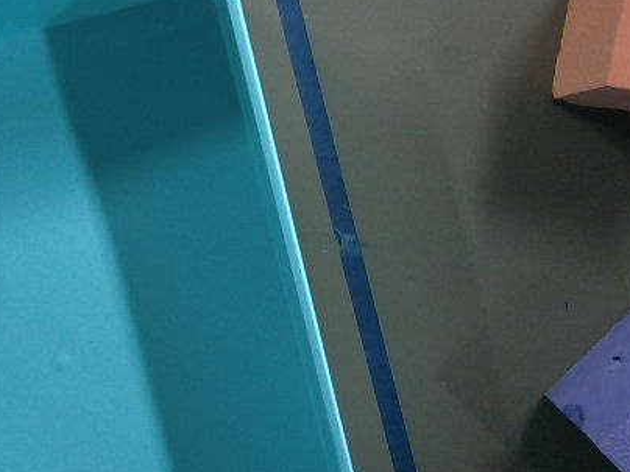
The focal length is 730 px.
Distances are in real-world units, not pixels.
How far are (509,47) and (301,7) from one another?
0.306 feet

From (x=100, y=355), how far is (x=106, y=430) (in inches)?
1.43

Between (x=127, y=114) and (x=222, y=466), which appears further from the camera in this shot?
(x=222, y=466)

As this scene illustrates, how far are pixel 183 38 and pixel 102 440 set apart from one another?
0.192 m

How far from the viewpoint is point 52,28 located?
0.317 metres

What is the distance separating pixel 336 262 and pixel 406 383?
66 mm

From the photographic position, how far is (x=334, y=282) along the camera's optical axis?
33.6 centimetres

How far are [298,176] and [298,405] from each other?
10.7cm

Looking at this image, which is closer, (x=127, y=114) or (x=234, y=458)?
(x=127, y=114)

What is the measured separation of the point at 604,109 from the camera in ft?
1.088

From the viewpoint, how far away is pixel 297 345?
1.111ft

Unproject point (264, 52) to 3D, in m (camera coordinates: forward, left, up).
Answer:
(0.323, 0.023, 0.082)

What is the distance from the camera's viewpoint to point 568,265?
1.114 ft

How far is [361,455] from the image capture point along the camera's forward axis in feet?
1.137

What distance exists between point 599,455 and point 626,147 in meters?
0.143

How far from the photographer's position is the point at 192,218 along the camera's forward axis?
32.9 centimetres

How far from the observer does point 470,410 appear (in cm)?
34.6

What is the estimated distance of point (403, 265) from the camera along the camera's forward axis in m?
0.337

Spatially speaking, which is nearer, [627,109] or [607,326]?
[627,109]

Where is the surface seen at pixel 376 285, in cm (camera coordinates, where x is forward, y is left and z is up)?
(33.7, -2.8, -2.3)

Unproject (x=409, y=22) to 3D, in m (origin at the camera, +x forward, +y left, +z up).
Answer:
(0.324, -0.041, 0.095)
